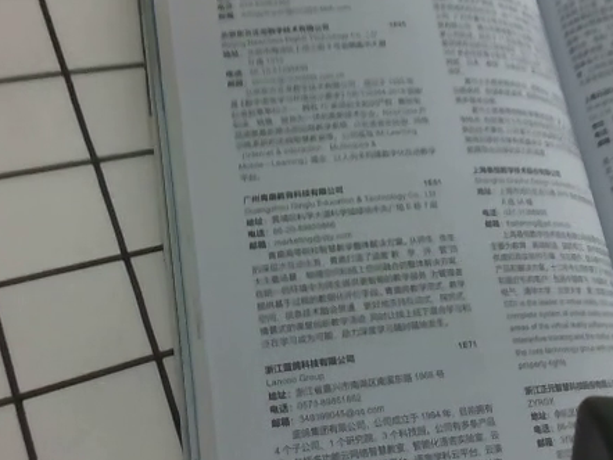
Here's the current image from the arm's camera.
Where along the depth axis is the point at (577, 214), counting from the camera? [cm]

38.0

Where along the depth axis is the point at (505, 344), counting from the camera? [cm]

33.9

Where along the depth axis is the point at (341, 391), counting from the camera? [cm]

31.8

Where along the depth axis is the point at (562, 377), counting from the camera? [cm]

34.0

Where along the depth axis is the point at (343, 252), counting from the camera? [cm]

33.9

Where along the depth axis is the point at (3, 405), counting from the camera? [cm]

31.0

